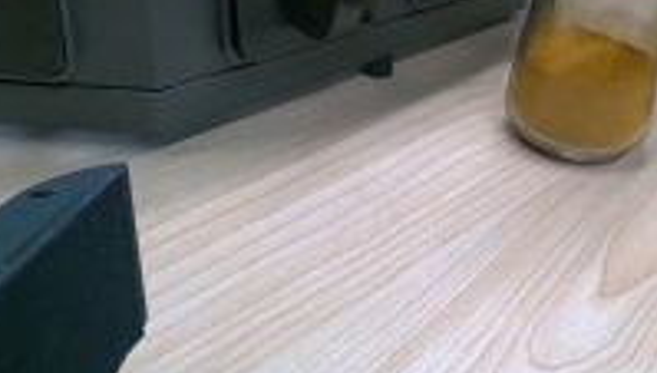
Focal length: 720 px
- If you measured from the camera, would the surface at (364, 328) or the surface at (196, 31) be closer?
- The surface at (364, 328).
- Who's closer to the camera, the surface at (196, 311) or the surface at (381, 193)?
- The surface at (196, 311).
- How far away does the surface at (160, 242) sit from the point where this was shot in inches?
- 10.2 in.
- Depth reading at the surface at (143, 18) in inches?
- 10.6 in.
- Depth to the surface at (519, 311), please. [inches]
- 9.1 in.
